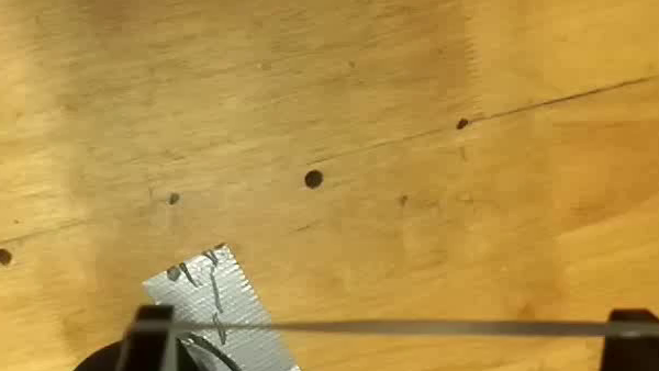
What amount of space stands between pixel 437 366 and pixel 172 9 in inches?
9.77

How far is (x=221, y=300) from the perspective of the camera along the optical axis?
0.417m

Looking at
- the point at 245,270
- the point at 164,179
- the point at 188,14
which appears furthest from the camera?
the point at 245,270

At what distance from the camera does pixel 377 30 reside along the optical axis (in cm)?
38.1

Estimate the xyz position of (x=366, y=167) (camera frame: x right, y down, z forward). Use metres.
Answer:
(0.018, -0.009, 0.407)

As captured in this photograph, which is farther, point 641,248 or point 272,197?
point 641,248

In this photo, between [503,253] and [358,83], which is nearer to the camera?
[358,83]

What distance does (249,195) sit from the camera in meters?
0.398

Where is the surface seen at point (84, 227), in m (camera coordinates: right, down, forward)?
(-0.121, 0.021, 0.385)

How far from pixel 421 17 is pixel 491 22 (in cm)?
3.4

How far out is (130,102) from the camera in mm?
367

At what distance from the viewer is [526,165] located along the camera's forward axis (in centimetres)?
42.6

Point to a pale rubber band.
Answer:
[422,328]

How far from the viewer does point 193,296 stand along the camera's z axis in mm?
412

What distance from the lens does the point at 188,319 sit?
41.6 centimetres

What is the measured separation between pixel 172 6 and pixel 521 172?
0.196 m

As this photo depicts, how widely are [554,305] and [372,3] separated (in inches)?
8.04

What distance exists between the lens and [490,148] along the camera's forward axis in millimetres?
418
